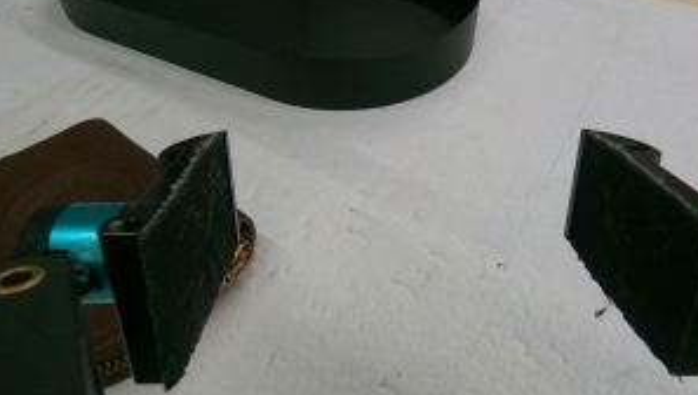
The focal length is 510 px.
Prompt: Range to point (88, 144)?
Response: 20.8cm, roughly.

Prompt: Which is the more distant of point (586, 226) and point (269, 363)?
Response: It would be point (269, 363).

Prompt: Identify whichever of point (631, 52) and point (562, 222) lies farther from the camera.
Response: It would be point (631, 52).

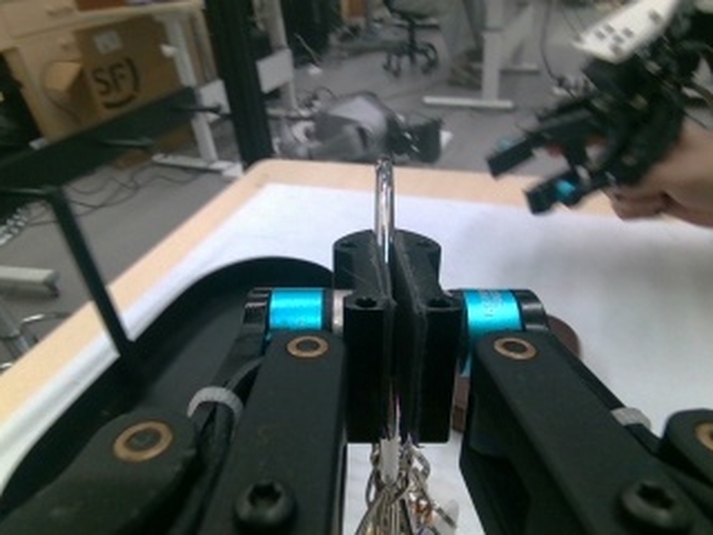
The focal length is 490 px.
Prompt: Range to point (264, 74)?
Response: 241.4cm, roughly.

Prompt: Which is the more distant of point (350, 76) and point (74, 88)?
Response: It would be point (350, 76).

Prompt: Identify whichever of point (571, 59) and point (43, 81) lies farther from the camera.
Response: It would be point (571, 59).

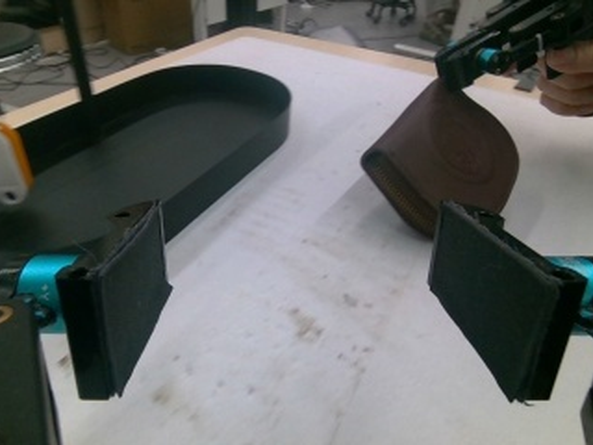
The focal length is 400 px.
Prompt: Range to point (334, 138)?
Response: 36.5cm, roughly.

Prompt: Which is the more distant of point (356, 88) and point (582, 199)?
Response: It would be point (356, 88).

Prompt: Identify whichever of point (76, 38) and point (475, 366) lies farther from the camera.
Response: It would be point (76, 38).

